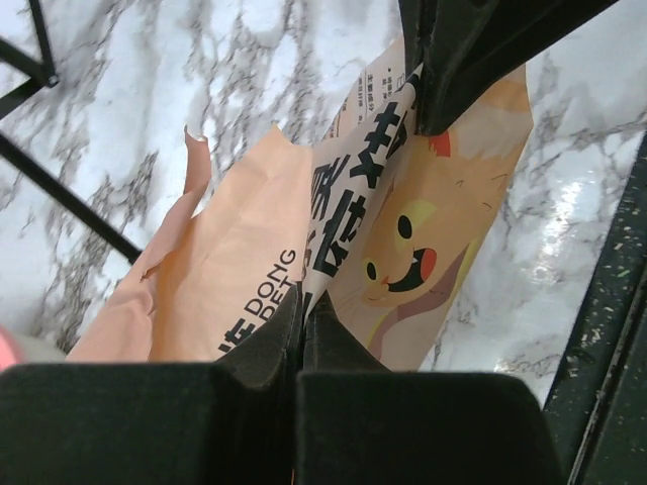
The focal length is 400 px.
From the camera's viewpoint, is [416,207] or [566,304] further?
[566,304]

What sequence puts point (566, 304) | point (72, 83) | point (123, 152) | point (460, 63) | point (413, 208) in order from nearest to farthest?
point (460, 63)
point (413, 208)
point (566, 304)
point (123, 152)
point (72, 83)

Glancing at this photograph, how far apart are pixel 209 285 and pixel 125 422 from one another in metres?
0.136

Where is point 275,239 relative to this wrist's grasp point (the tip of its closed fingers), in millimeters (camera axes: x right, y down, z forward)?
(-15, -22, 21)

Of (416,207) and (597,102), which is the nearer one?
(416,207)

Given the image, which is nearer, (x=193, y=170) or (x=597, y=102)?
(x=193, y=170)

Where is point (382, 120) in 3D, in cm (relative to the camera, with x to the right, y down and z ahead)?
(1.7, -3.8, 12.0)

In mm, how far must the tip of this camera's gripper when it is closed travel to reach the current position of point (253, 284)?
27

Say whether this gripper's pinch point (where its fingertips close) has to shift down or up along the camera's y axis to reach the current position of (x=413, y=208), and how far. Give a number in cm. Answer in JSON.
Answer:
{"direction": "up", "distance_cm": 3.6}

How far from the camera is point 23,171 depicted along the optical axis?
0.276 m

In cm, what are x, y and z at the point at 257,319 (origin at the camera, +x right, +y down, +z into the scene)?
(-2.7, 2.8, 15.4)

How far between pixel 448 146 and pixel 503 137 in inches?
1.03

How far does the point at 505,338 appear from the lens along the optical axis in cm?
28.2

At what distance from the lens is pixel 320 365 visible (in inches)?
3.06

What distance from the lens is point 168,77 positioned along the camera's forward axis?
15.04 inches

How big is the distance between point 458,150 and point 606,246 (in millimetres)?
176

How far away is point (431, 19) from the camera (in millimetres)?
110

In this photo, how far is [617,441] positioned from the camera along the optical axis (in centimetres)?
26.0

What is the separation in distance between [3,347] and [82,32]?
0.330m

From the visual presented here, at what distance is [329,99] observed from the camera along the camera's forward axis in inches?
13.41

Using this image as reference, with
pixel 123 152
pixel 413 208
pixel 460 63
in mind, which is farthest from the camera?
pixel 123 152

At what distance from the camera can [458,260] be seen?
204 millimetres

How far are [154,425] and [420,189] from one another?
16.3 centimetres

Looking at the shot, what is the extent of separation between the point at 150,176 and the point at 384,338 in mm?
285

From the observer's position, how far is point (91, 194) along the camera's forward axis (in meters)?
0.381

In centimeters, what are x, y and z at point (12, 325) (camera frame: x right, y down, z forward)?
(-30.3, 7.6, 37.8)

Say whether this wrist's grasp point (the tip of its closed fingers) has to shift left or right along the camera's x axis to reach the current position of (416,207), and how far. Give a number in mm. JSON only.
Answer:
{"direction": "right", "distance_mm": 47}
